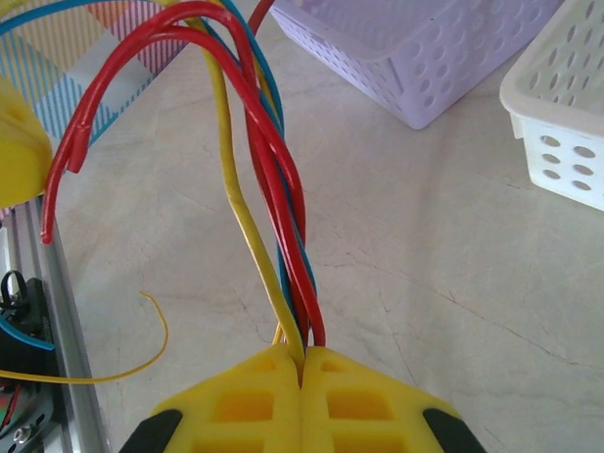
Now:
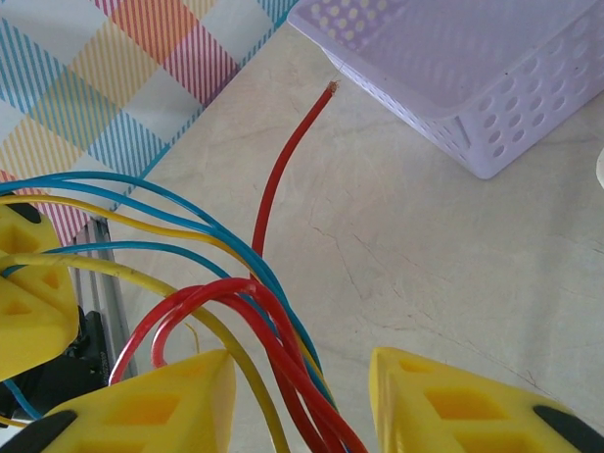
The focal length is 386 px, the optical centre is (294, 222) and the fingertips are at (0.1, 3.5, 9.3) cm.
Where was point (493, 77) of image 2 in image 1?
[421, 23]
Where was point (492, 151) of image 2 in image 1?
[423, 100]
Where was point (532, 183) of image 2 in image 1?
[458, 131]
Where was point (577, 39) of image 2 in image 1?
out of view
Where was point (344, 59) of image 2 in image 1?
[290, 14]
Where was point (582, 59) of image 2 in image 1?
[499, 16]
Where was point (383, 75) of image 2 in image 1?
[325, 26]
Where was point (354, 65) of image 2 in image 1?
[299, 18]
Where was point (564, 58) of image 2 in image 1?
[483, 12]
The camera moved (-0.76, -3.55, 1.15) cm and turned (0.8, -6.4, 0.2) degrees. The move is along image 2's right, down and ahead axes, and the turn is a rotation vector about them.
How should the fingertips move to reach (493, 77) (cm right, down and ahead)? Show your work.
Same point in image 1: (421, 23)
Lens distortion: small
Without the rotation = (421, 23) rotated by (-0.8, 6.4, -0.2) degrees = (469, 21)
Parallax in y = 21 - 77 = -56 px
Pixels from centre = 21 - 222 = -201 px
Depth = (focal length * move down - pixels from centre * move ahead) / parallax = (386 * (-3.55) - (-201) * 1.15) / (-56) = (-1370.3 - (-231.15)) / (-56) = -1139.15 / (-56) = 20.3 cm
Right of the camera = (x - centre x) * depth / focal length = (493 - 294) * 20.3 / 386 = 10.5 cm
Down from the camera = (y - centre y) * depth / focal length = (77 - 222) * 20.3 / 386 = -7.6 cm
Offset = (right, down, depth) - fingertips = (10.5, -7.6, 20.3) - (0.1, 3.5, 9.3) = (10.4, -11.1, 11.0) cm
Would closing now pinch that exact spot? no
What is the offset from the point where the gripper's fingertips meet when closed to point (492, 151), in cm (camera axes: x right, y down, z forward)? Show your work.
Same point in image 1: (423, 100)
Lens distortion: small
Without the rotation = (423, 100) rotated by (-0.8, 6.4, -0.2) degrees = (472, 100)
Parallax in y = 100 - 151 = -51 px
Pixels from centre = 100 - 222 = -122 px
Depth = (focal length * move down - pixels from centre * move ahead) / parallax = (386 * (-3.55) - (-122) * 1.15) / (-51) = (-1370.3 - (-140.3)) / (-51) = -1230 / (-51) = 24.1 cm
Right of the camera ~ 12.5 cm
Down from the camera ~ -4.5 cm
Offset = (right, down, depth) - fingertips = (12.5, -4.5, 24.1) - (0.1, 3.5, 9.3) = (12.4, -8.0, 14.8) cm
Would closing now pinch that exact spot? no
